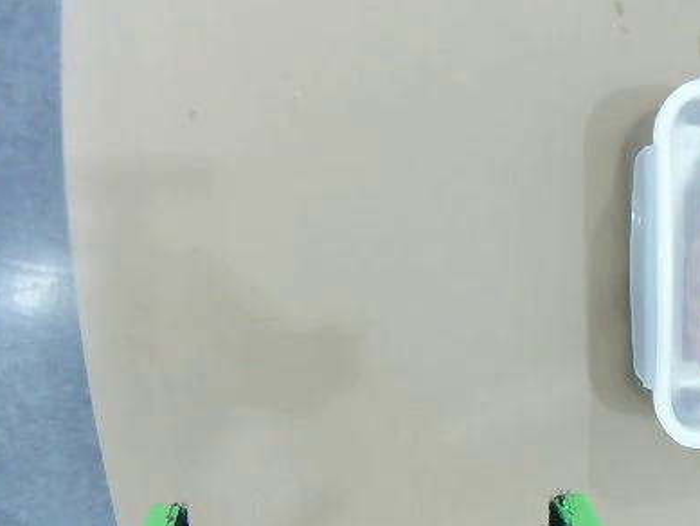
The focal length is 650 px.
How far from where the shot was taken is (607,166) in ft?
1.143

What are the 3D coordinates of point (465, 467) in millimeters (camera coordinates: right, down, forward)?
(66, 118, 361)

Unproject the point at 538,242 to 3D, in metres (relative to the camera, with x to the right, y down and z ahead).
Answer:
(0.104, -0.013, 0.352)

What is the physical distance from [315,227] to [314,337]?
5.9 cm

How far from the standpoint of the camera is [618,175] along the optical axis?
349 mm

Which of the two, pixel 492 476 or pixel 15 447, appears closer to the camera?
pixel 492 476

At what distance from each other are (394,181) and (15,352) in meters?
1.153

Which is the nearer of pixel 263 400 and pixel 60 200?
pixel 263 400

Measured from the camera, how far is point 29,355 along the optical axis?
4.025 ft

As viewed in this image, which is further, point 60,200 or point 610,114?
point 60,200

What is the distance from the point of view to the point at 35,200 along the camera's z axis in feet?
3.949

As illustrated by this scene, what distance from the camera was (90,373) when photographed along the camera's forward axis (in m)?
0.356

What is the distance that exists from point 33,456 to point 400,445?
117.1 centimetres

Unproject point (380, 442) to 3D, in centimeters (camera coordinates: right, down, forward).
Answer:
(1.7, 10.1, 35.9)

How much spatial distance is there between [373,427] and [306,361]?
0.053m

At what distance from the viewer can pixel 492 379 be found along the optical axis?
0.357m

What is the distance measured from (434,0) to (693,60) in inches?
6.26

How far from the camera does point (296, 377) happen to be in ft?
1.167

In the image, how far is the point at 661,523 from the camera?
0.366 meters

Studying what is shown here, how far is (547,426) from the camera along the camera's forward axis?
0.360 metres

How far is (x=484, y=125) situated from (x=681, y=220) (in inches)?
5.09
